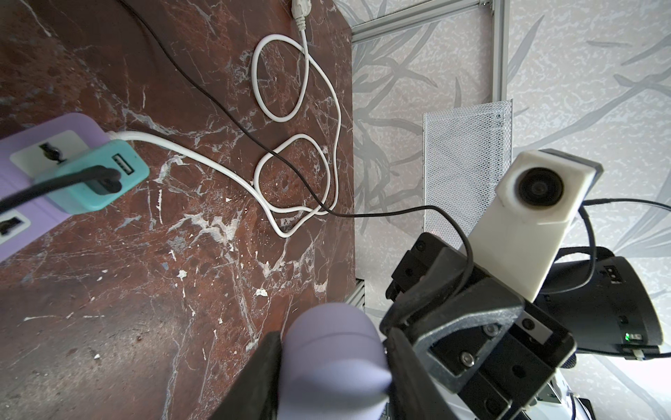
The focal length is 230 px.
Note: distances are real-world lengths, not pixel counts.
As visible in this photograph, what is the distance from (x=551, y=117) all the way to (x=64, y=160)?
2.685ft

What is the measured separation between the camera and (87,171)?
12.0cm

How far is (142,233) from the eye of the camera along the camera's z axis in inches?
8.60

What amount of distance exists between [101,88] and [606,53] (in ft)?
2.848

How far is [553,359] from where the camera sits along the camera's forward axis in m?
0.131

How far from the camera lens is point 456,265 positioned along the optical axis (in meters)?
0.140

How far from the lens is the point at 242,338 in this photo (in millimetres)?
328

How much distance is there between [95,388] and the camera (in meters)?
0.191

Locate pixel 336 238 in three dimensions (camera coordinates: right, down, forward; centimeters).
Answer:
(0.5, 7.2, 60.3)

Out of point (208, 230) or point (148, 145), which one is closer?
point (148, 145)

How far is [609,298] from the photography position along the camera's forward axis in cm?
16.5

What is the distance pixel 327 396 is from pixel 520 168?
144 mm

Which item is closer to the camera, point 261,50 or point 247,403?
point 247,403

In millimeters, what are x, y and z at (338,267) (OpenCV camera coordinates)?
(11, 144, 616)

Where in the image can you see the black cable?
(396,213)

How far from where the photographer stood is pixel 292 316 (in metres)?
0.435

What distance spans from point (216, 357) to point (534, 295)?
33.1 cm

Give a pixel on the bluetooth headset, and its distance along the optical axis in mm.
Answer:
[334, 345], 75 mm

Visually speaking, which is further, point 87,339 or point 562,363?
point 87,339
